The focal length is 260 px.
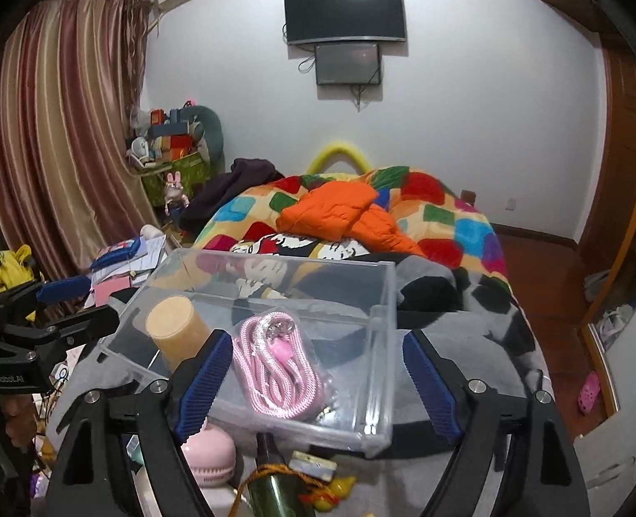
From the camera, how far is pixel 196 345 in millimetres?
211

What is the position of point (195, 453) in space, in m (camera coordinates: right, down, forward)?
(-0.082, 0.129, 0.119)

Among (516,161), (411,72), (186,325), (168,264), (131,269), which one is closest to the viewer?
(186,325)

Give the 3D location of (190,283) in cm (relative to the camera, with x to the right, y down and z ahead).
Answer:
(-17.0, 3.2, 31.3)

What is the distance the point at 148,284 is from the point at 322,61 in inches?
63.44

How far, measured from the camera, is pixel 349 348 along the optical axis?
0.252 meters

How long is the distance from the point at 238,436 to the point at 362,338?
0.525ft

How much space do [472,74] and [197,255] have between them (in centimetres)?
181.8

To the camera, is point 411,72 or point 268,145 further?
point 268,145

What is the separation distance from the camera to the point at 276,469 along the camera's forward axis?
0.130 metres

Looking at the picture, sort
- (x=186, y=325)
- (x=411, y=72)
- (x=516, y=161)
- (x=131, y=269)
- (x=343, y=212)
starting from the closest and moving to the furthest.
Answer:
(x=186, y=325)
(x=343, y=212)
(x=131, y=269)
(x=411, y=72)
(x=516, y=161)

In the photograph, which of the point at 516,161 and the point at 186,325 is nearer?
the point at 186,325

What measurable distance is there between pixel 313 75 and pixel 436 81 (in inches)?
31.15

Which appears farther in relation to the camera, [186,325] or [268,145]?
[268,145]

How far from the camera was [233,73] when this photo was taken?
4.660ft

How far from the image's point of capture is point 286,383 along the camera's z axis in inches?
7.82

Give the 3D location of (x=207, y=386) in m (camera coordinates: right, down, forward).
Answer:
(-0.040, 0.046, 0.079)

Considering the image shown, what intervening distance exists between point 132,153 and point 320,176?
1.556 meters

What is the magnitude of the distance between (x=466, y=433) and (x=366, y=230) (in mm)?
459

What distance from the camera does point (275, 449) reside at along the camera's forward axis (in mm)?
154

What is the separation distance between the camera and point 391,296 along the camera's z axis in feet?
0.677

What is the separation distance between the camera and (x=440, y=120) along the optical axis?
4.459 ft

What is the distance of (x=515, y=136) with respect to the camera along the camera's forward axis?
1.232 metres
